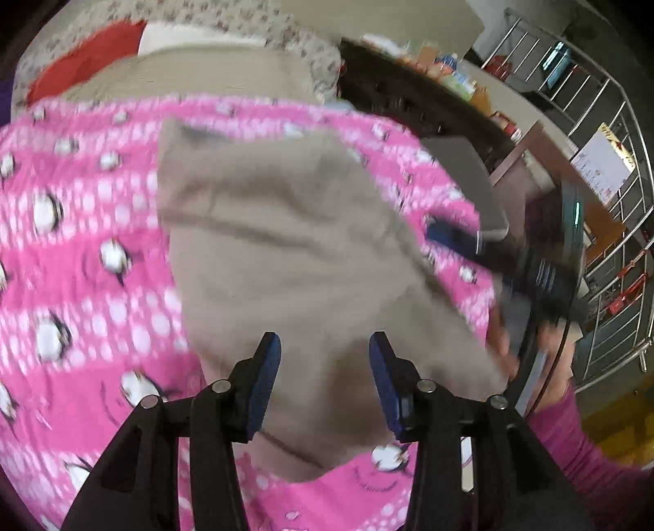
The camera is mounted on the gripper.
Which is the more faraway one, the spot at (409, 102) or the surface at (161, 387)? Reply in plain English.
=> Measured from the camera, the farther of the spot at (409, 102) and the surface at (161, 387) is the spot at (409, 102).
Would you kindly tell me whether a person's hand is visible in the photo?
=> Yes, a person's hand is visible at the right, holding a dark device.
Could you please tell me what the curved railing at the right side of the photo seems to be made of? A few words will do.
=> Shiny silver metal
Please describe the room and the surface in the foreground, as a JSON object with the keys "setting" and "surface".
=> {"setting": "bedroom", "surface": "bed with a patterned cover"}
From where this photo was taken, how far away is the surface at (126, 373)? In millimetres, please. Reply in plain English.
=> The distance from the camera to the surface at (126, 373) is 150 mm.
